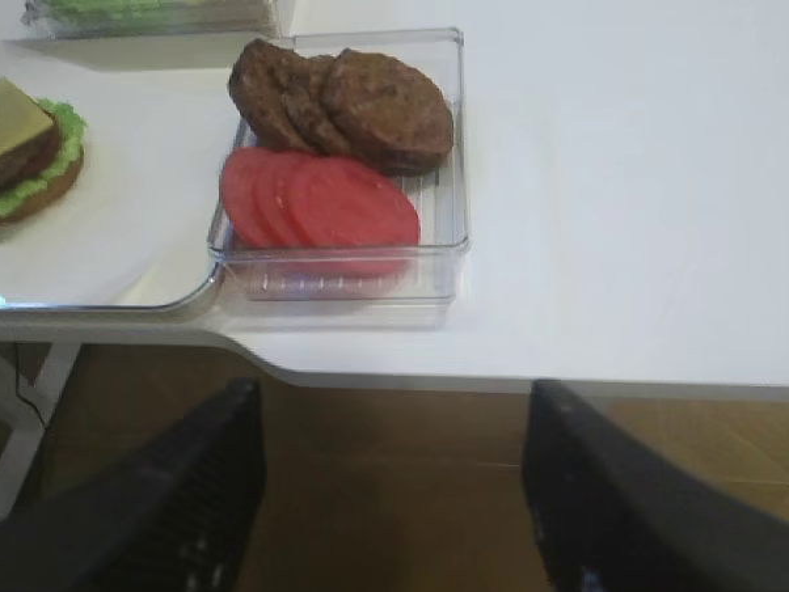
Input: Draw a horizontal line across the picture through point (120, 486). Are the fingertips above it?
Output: Yes.
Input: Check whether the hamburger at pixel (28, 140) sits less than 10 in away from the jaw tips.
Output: No.
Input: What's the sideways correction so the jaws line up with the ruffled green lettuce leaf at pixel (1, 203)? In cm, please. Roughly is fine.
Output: left by 24
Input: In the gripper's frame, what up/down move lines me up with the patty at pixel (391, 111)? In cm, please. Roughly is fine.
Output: up by 3
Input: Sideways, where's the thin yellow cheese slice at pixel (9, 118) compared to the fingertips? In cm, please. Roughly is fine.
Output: left by 24
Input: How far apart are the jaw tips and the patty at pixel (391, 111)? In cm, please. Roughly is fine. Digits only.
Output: 31
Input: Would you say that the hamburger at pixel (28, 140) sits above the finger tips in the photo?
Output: Yes.
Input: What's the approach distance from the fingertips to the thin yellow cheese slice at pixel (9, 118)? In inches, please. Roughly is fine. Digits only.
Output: 12
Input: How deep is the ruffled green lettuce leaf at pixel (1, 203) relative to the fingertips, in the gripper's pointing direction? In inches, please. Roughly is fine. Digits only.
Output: 11
